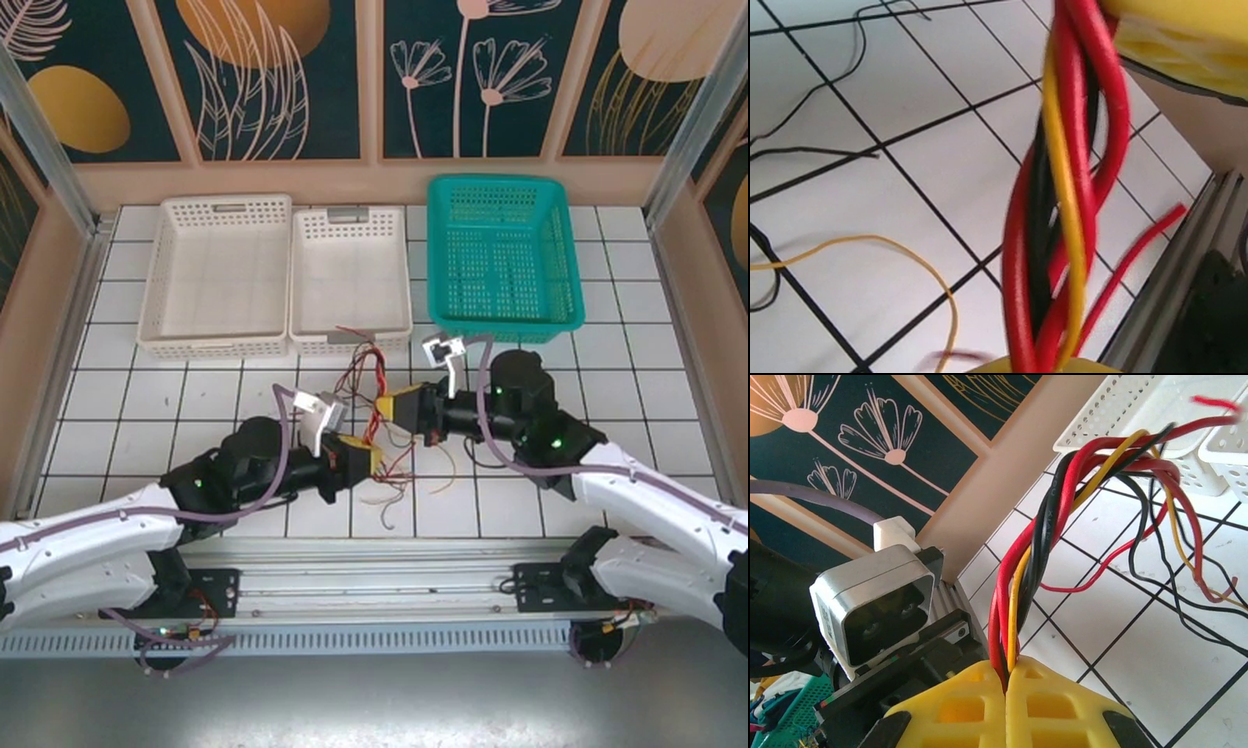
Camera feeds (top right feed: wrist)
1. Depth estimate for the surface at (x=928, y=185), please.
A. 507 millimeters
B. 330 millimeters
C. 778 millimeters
B.
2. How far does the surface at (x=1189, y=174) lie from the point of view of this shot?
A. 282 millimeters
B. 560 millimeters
B.
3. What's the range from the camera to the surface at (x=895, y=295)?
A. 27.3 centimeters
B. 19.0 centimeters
A.
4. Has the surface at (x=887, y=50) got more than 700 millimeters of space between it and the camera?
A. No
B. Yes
A.
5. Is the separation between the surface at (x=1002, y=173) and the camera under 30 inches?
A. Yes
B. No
A.
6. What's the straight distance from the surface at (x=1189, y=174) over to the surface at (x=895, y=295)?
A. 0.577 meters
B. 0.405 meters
B.
